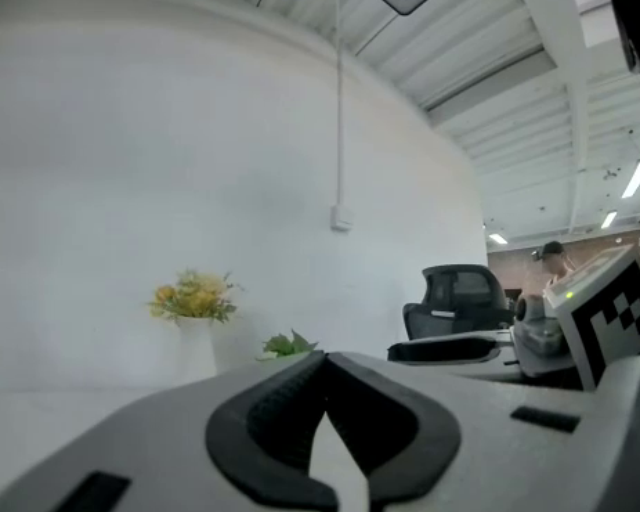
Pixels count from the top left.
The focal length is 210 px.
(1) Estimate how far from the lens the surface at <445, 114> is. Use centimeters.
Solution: ~137 centimeters
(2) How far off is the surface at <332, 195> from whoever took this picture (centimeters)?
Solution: ~80 centimeters
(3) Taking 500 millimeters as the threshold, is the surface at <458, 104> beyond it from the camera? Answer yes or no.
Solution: yes
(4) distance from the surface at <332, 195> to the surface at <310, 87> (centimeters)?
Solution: ~55 centimeters
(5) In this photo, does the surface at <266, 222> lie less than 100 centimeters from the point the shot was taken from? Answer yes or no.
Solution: yes
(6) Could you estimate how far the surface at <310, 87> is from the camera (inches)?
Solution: ~32 inches
